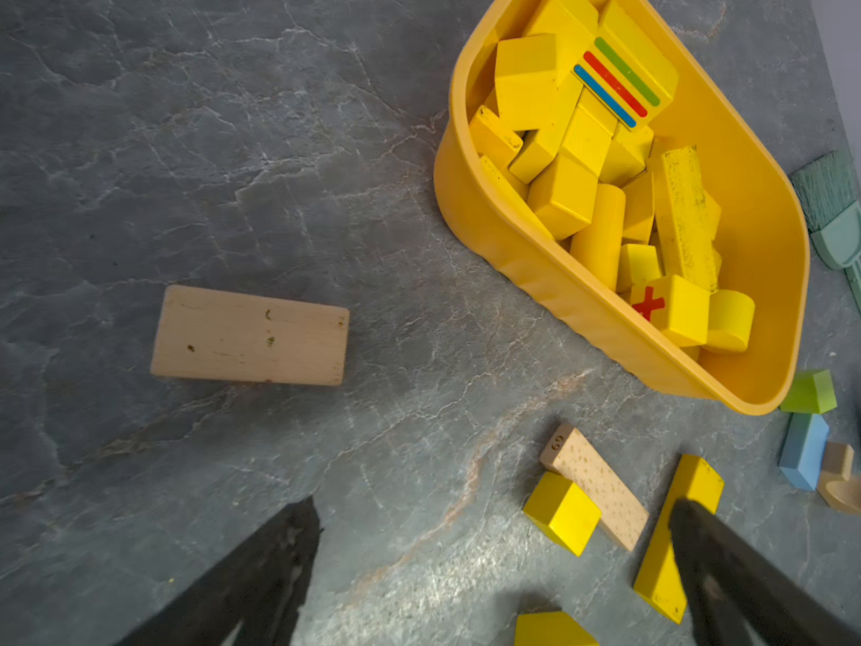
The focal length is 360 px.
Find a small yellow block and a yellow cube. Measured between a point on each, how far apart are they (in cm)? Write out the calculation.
Small yellow block: pixel (559, 507), depth ≈ 18.1 cm
Yellow cube: pixel (527, 57), depth ≈ 17.7 cm
Offset in the image plane ≈ 20.8 cm
Depth offset = 18.1 - 17.7 = 0.4 cm
Distance = √(offset in the image plane² + depth offset²) = √(20.8² + 0.4²) = 20.8 cm
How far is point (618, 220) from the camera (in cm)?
21.6
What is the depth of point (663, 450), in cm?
25.2
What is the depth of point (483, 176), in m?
0.14
